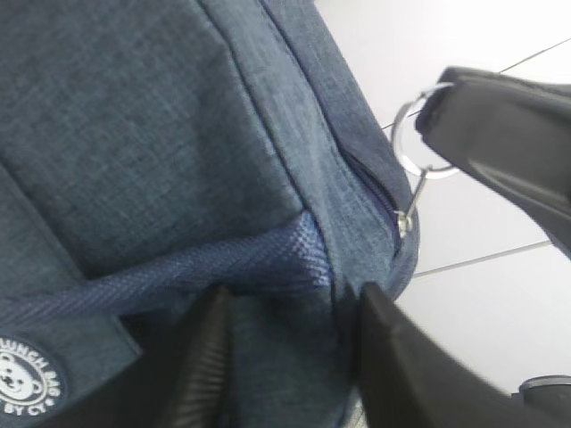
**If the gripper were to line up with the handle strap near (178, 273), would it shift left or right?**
Left.

